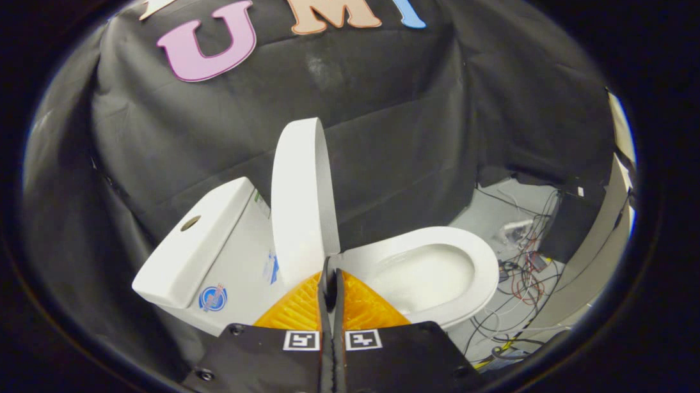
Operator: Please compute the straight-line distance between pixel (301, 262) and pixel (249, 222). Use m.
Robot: 0.268 m
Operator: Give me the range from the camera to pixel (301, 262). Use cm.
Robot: 12.5 cm
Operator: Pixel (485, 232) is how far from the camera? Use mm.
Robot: 829 mm
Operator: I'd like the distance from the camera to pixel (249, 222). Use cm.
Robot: 34.7 cm
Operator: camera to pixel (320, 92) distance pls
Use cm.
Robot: 53.5 cm
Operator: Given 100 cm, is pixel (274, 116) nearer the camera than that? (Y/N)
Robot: Y
